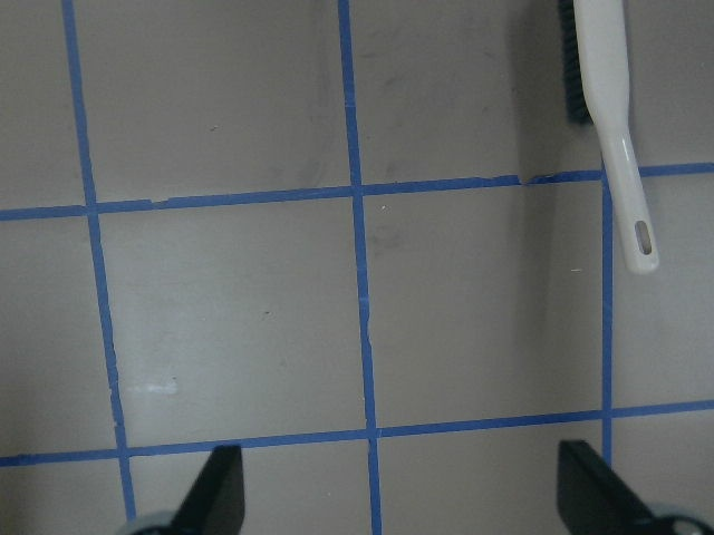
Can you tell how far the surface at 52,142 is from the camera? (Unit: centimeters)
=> It's about 46.3 cm away.
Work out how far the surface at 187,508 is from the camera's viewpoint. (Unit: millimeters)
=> Roughly 111 mm.
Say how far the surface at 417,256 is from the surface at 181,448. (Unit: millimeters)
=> Approximately 298 mm.
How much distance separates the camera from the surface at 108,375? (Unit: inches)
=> 19.4 in.
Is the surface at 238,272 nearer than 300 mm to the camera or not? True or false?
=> False.
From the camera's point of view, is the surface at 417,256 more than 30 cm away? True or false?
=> True.
